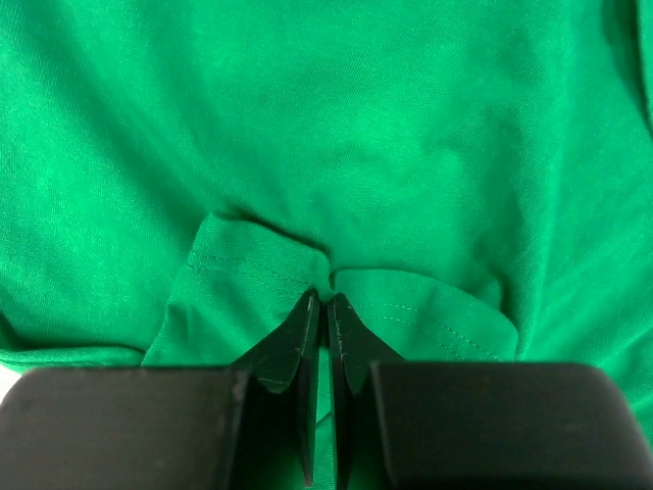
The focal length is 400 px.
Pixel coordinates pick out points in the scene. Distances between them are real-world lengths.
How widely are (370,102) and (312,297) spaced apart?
65 mm

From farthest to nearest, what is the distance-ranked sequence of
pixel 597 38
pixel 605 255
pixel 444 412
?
pixel 605 255 → pixel 597 38 → pixel 444 412

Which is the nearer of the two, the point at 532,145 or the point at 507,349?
the point at 532,145

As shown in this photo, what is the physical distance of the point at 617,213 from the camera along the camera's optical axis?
14.0cm

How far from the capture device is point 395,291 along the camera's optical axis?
15.2cm

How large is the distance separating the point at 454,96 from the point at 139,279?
0.425 ft

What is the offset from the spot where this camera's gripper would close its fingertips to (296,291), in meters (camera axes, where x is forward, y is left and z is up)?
(0.000, 0.010, 0.003)

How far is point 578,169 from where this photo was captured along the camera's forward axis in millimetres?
134

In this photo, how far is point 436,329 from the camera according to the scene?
0.505 feet

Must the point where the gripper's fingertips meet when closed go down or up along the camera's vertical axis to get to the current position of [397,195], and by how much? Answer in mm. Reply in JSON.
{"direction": "up", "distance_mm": 37}

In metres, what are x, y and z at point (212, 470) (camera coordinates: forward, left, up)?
(0.029, 0.008, -0.016)

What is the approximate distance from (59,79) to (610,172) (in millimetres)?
180

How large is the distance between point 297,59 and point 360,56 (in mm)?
19

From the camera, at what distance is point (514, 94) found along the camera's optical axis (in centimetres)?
12.2

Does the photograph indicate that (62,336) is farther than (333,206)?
Yes

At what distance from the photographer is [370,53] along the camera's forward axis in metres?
0.119

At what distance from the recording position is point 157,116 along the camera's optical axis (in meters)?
0.128

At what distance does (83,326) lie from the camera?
160 mm

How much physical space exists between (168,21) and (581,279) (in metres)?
0.167

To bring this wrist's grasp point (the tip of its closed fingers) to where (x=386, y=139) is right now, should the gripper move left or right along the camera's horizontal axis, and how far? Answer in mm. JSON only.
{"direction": "right", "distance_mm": 20}

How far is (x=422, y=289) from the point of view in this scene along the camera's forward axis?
152mm

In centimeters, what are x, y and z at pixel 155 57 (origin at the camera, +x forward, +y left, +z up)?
(11.9, 5.0, 5.6)

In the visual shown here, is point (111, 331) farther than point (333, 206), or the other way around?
point (111, 331)

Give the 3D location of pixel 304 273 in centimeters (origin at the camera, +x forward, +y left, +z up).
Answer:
(14.8, 0.7, -1.1)

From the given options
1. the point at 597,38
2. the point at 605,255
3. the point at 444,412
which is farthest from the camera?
the point at 605,255

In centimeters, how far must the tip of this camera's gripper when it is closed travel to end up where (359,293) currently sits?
1.4

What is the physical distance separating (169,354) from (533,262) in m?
0.142
